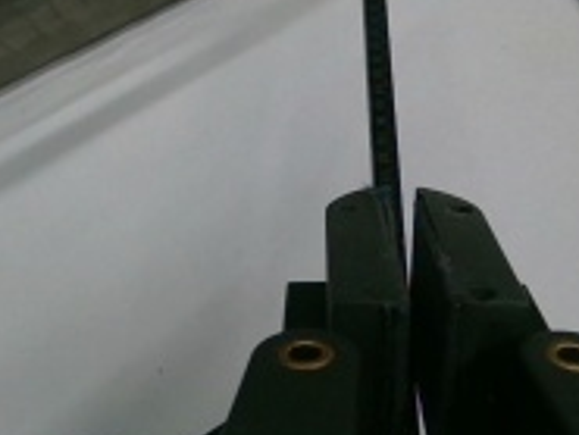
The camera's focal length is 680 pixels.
is the surface at 439,301 behind the black chopstick @ 377,29 depth-wise
no
Please tell me the depth of the surface at 204,358 as seen from the camera. Use mm. Roughly is fine. Just the number.
173
Please determine how far apart the surface at 158,414 and the black chopstick @ 377,29 are. Use mm. Roughly is fine. Just the number.
103
Is the surface at 427,273 less than 200 millimetres out from the lens?
yes
If you stretched a string from the surface at 204,358 straight to the surface at 248,35, how long would it be? Use mm. Roughly is fine. Just the number.
116
